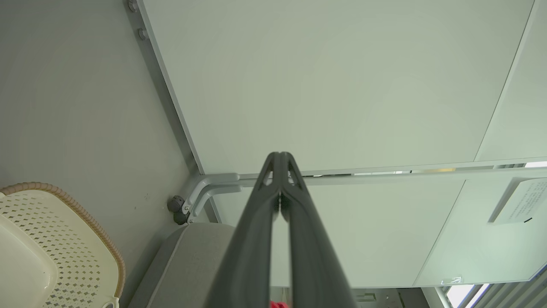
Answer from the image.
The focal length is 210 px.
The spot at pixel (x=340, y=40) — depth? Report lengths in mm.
Estimated at 621 mm.
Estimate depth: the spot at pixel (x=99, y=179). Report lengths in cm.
Approximately 52.8 cm.
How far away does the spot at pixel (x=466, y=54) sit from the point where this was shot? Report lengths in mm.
Roughly 611 mm.
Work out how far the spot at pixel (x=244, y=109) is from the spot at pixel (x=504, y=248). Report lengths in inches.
About 61.0 in.
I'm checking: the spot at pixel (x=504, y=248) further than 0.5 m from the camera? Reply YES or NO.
YES
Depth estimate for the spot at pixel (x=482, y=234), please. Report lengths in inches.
39.6 in.
